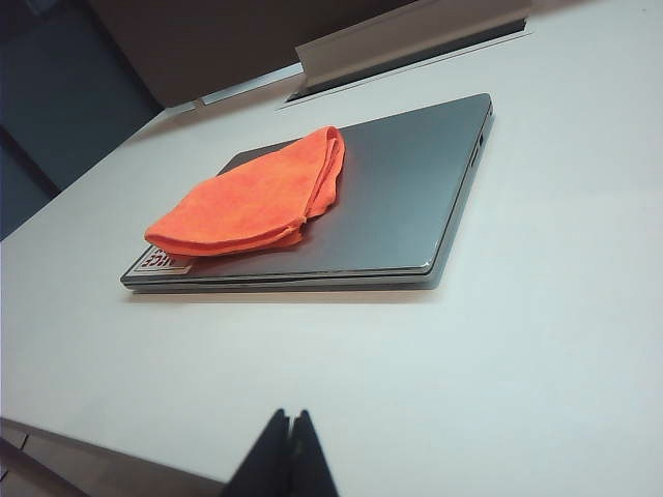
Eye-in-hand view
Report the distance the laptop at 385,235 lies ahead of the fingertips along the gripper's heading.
To be level with the laptop at 385,235, the gripper must still advance 219mm.
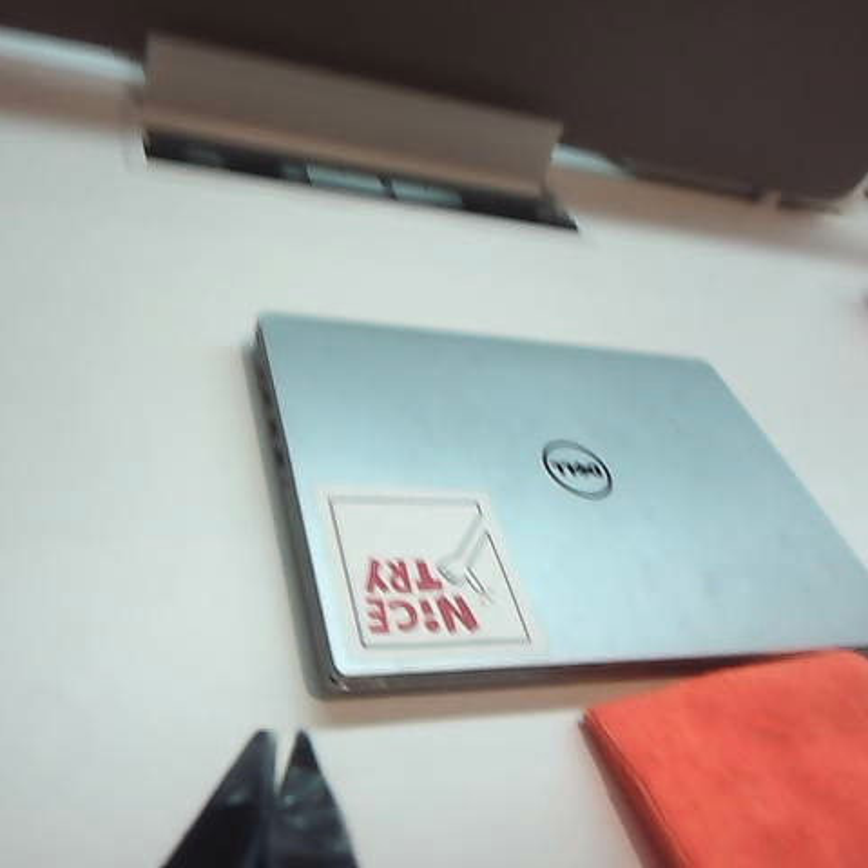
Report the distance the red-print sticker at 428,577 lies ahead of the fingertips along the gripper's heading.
To be level with the red-print sticker at 428,577, the gripper must still advance 224mm.
